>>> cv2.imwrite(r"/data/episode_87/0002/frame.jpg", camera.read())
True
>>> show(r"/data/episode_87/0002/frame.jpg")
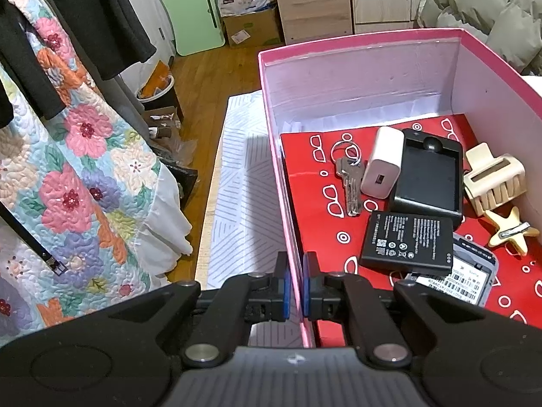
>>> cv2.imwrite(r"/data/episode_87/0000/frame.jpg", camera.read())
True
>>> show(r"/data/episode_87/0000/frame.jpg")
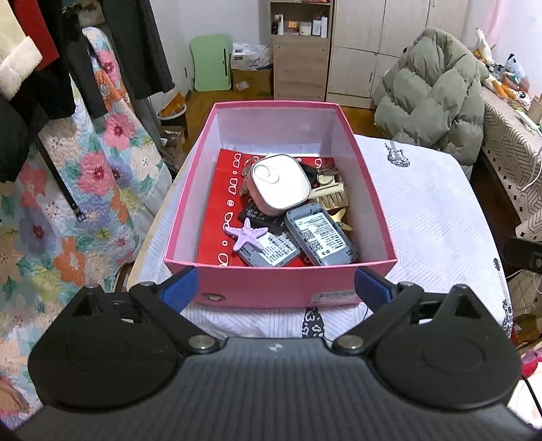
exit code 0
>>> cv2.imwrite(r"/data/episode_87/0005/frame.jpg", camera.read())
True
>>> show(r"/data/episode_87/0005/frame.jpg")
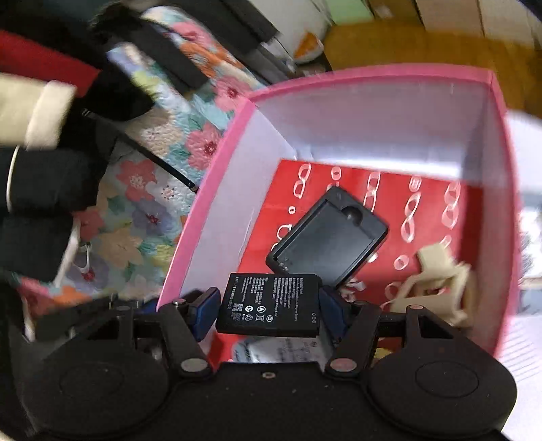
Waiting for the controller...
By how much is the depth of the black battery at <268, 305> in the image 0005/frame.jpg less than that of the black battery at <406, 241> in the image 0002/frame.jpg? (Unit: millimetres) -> 80 mm.
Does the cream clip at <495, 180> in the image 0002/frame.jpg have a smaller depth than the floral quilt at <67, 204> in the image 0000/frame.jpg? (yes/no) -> Yes.
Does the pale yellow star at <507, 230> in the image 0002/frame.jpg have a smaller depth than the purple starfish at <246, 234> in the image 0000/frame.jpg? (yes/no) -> Yes.
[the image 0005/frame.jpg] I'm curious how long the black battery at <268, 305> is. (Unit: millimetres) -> About 51 mm.
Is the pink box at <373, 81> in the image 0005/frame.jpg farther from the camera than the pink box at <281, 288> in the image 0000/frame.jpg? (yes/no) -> No.
